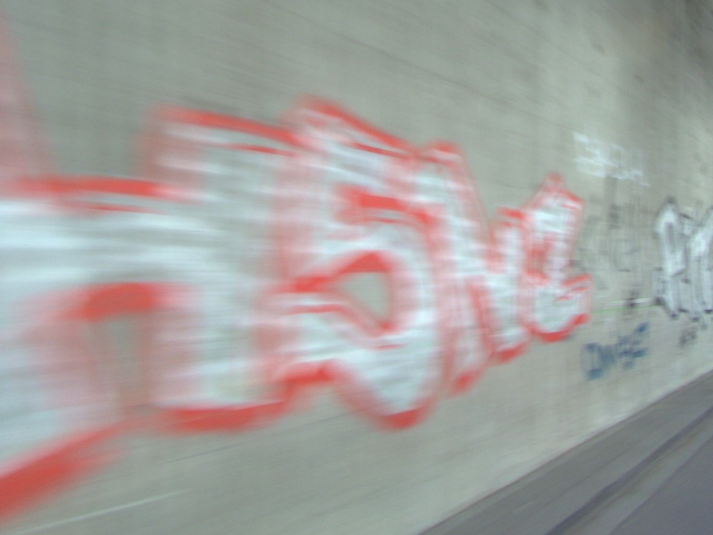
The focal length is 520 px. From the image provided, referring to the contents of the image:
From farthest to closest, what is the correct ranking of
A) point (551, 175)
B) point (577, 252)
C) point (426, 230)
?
point (577, 252), point (551, 175), point (426, 230)

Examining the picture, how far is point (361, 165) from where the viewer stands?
7.77 feet

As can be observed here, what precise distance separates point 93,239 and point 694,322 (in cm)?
671

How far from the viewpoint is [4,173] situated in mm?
1431

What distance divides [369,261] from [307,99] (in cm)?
76

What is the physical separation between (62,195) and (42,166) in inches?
3.8

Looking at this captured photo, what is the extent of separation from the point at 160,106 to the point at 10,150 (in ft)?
1.49

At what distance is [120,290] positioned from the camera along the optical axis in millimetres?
1631

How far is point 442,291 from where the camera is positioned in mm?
2824

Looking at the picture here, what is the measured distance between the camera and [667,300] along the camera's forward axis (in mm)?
5457

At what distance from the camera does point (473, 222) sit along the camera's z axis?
2995 millimetres

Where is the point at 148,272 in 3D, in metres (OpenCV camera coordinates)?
(-0.68, 0.02, 1.70)

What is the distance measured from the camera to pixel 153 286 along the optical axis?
171 cm

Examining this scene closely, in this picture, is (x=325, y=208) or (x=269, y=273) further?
(x=325, y=208)

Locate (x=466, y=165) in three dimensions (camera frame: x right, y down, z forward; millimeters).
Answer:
(638, -571, 2966)

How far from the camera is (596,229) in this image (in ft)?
13.9

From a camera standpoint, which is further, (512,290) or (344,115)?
(512,290)

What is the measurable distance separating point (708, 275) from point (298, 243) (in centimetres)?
665

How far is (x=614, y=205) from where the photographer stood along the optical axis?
446cm

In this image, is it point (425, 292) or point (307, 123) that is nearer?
point (307, 123)

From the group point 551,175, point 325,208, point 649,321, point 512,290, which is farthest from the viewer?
point 649,321

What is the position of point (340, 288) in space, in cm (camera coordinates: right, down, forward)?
(-7, 9, 227)

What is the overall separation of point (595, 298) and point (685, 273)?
2.59m
